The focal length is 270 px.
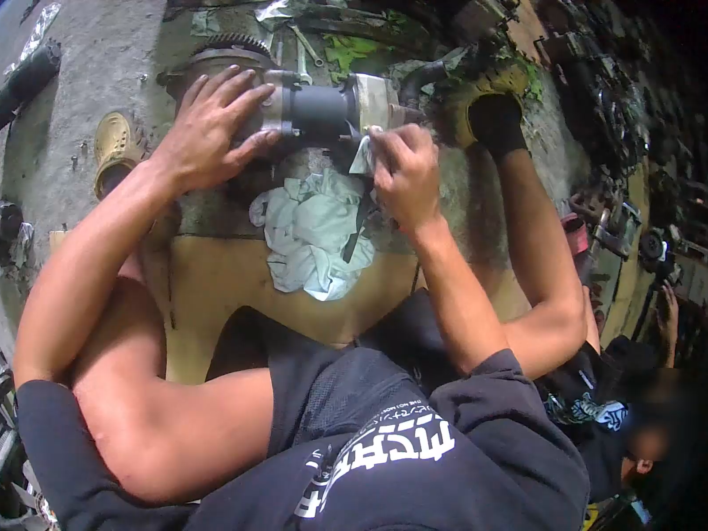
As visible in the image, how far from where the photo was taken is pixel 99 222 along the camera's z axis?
6.06 inches

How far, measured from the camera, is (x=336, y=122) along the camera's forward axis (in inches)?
14.39

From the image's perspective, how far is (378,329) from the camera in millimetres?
518

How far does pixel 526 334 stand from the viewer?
373 millimetres

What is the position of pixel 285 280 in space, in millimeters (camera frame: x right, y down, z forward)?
(-119, 27, 461)

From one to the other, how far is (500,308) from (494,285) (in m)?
0.06

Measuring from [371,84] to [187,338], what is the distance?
0.57m

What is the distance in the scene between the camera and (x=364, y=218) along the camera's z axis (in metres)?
0.47

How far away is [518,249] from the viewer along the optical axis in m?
0.41

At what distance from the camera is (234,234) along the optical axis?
0.44 metres

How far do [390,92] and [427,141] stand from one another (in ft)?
0.34

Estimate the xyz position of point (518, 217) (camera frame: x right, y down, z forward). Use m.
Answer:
(0.280, -0.081, 0.395)

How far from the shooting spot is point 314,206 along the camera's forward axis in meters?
0.43

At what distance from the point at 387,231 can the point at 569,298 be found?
35.4 centimetres

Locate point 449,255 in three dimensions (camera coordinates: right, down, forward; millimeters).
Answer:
(118, -12, 319)

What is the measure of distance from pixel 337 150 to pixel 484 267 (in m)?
0.42

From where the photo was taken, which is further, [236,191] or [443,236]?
[236,191]

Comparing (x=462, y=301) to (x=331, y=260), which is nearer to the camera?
(x=462, y=301)

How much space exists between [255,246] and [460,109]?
43.8 cm

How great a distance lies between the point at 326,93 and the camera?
0.34 meters
